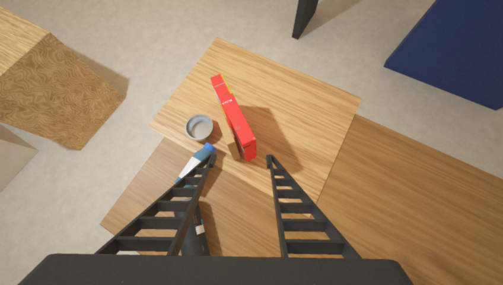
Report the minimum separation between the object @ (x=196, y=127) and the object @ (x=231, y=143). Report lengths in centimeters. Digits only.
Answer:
3
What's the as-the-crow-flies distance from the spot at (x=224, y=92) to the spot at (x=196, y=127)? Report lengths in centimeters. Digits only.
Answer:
15
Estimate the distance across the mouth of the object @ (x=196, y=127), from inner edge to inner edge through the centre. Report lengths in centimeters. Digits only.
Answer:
6
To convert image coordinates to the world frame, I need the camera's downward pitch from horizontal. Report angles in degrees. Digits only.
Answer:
71
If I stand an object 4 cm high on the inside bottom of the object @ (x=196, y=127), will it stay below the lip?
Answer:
no
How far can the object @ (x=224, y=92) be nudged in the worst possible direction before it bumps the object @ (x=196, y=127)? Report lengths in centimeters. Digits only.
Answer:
3
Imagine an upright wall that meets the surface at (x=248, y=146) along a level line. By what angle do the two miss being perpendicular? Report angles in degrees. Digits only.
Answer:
90
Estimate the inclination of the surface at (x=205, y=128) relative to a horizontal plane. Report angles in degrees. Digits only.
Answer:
0
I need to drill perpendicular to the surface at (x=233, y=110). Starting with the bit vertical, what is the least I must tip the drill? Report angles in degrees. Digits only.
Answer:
0
